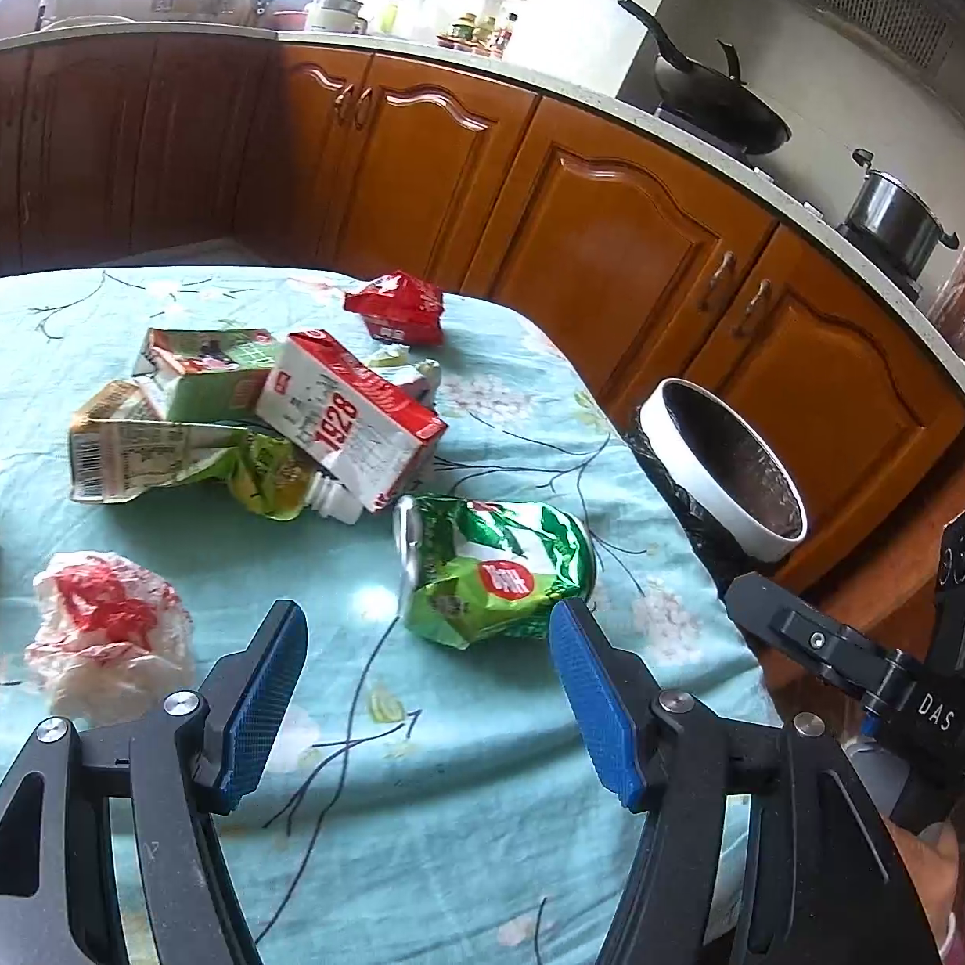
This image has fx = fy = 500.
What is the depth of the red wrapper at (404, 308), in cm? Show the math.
Physical size ≈ 7.6 cm
Edge pixels: (344, 305), (443, 310)
Size in pixels = √((443 - 344)² + (310 - 305)²) = 99 px
Distance = focal length × physical size / size in pixels = 500 × 7.6 / 99 = 38.4 cm
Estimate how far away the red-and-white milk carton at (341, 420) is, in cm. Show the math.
Physical size ≈ 5.3 cm
Edge pixels: (313, 459), (376, 373)
Size in pixels = √((376 - 313)² + (459 - 373)²) = 107 px
Distance = focal length × physical size / size in pixels = 500 × 5.3 / 107 = 24.8 cm
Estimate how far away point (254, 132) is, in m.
1.12
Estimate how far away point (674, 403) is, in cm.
46.3
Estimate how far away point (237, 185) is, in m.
1.23
